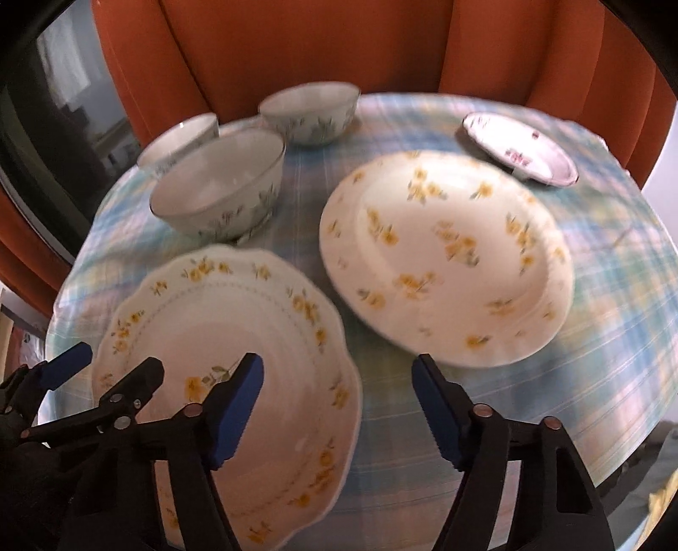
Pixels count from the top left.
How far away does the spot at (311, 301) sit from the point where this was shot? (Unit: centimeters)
I'd estimate 15.0 centimeters.
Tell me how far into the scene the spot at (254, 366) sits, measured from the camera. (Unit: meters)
Its depth is about 0.103 meters.
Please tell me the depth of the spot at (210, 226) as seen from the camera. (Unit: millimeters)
Close to 166 millimeters.
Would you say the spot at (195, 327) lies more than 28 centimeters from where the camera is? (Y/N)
N.
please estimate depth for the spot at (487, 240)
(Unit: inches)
Roughly 7.5 inches from the viewpoint.
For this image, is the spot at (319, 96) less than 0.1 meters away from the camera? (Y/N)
N.
